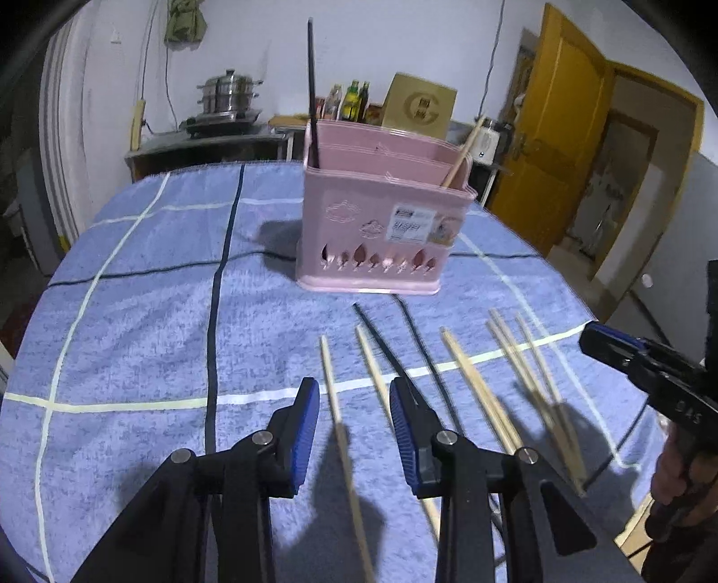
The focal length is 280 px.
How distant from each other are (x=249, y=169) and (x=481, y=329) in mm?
474

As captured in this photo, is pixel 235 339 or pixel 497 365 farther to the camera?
pixel 497 365

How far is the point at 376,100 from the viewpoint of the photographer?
1.181 meters

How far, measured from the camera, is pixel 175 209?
321 mm

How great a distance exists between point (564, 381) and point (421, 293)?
180mm

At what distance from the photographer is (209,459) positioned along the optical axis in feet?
0.218

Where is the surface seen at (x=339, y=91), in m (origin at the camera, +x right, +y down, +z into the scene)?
(-0.086, -1.185, 1.112)

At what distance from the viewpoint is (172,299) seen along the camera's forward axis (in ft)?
0.667

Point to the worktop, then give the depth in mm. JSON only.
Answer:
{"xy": [135, 314], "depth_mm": 184}

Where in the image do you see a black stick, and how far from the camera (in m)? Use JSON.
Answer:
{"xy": [382, 345], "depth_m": 0.214}

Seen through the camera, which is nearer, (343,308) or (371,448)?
(371,448)

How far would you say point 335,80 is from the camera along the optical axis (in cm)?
107.4

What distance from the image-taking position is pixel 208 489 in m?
0.060

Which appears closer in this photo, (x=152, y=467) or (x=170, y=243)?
(x=152, y=467)

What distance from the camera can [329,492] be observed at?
0.132 metres

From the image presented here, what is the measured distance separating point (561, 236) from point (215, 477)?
3.718m

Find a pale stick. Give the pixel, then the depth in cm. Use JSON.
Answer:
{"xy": [330, 386], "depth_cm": 18.2}

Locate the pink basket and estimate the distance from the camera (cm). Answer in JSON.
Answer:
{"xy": [382, 224], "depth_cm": 21.5}

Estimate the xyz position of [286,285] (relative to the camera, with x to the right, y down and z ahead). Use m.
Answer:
(-0.062, -0.025, 0.242)

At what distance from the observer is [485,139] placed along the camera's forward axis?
101.4 cm

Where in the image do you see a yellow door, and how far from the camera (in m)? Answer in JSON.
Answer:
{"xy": [547, 135], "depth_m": 1.044}

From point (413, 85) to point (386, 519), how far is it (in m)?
1.280
